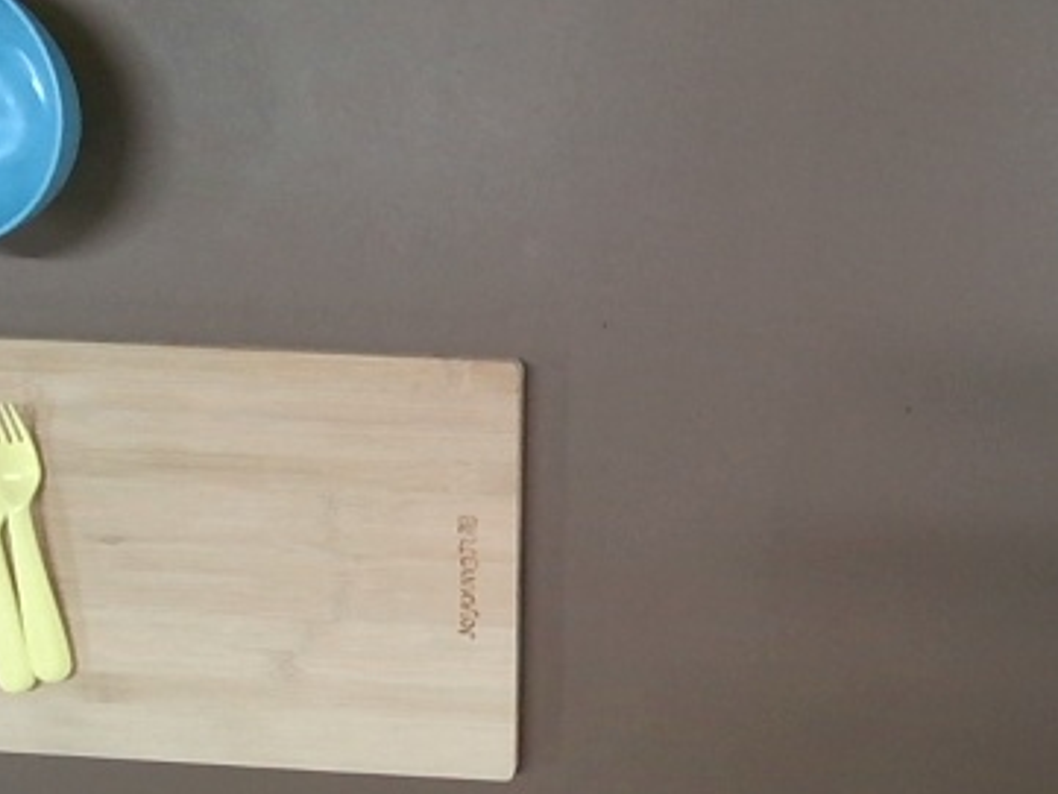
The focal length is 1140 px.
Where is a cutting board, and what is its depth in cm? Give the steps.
Pixel: (279, 531)
Edges: (199, 763), (217, 350)
Span in the image = √((217 - 199)² + (763 - 350)²) = 413 px
Actual span ≈ 23.7 cm
Depth = focal length × actual span / span in the image = 1140 × 23.7 / 413 = 65.4 cm
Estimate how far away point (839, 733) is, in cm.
64.6
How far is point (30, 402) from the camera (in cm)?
59.9
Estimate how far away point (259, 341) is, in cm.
60.4
